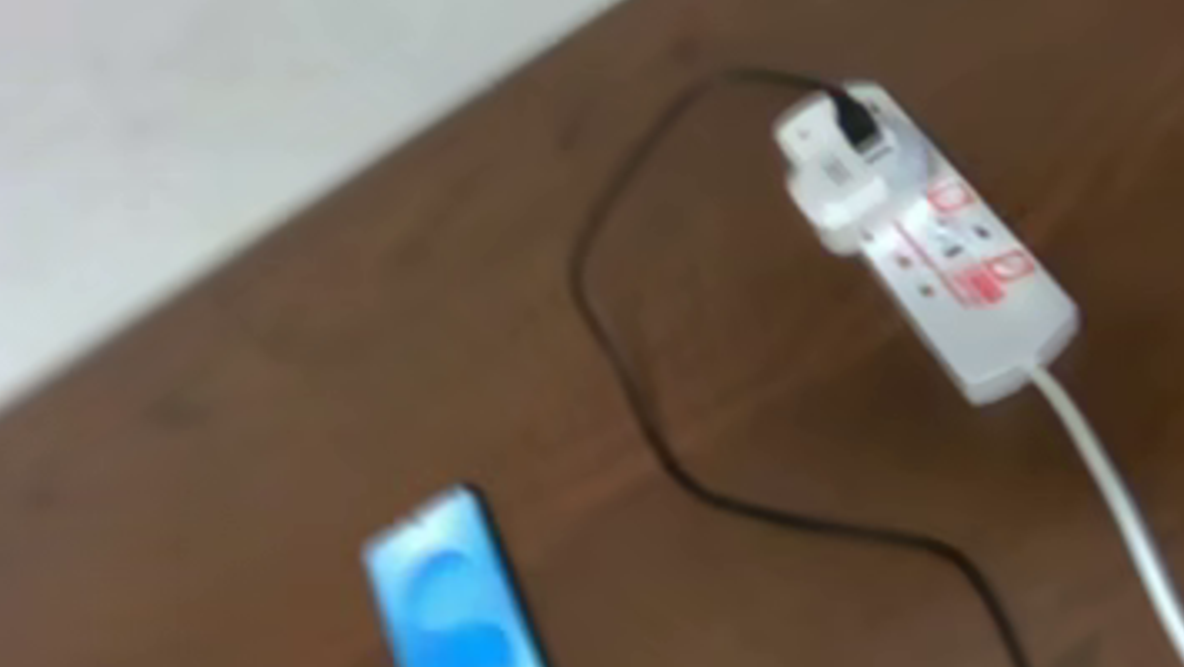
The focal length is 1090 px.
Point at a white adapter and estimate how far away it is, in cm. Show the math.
Position in the image: (888, 201)
Opposite edges: (878, 273), (972, 188)
Apparent size = √((972 - 878)² + (273 - 188)²) = 127 px
Physical size ≈ 6.4 cm
Distance from the camera = focal length × physical size / apparent size = 1090 × 6.4 / 127 = 54.9 cm
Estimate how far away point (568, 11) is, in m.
0.73
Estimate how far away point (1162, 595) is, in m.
0.45
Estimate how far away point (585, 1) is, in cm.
73.2
